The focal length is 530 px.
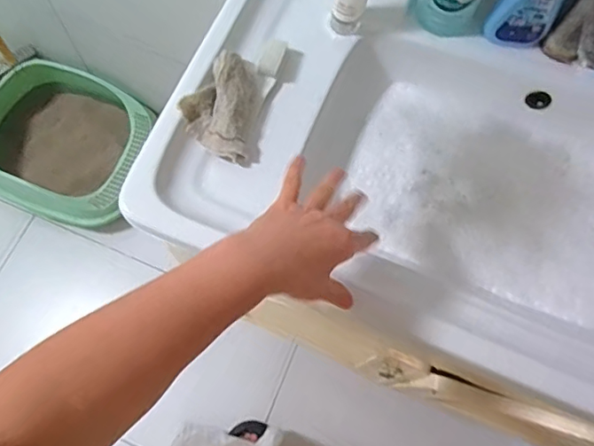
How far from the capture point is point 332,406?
1.445m

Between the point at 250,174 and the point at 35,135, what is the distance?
3.597 ft

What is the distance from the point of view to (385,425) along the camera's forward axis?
1.467m

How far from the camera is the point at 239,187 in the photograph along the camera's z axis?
1.963 feet

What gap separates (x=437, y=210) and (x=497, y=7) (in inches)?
9.79

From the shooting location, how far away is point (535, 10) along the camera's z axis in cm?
59.2

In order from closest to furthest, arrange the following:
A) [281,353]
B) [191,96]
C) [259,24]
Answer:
[191,96], [259,24], [281,353]

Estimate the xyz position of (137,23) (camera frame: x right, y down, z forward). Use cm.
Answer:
(-43.3, -54.3, 139.0)

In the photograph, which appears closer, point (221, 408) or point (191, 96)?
point (191, 96)

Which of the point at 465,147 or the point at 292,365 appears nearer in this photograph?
the point at 465,147

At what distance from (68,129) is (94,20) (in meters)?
0.314

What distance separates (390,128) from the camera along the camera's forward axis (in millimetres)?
695

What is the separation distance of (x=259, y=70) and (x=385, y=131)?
18.9 cm

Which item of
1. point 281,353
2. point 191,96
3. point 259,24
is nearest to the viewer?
point 191,96

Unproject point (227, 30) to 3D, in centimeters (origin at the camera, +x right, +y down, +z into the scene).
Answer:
(-8.4, -23.2, 62.1)

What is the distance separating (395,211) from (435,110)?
0.516 ft

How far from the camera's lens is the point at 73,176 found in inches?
57.95

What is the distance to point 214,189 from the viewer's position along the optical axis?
0.590m

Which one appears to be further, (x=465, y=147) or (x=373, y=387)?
(x=373, y=387)

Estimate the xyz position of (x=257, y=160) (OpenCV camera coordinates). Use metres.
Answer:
(-0.045, -0.071, 0.599)

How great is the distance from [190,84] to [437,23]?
303mm

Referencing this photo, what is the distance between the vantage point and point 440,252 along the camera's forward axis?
64.8 cm

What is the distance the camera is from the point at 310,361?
1.383 m
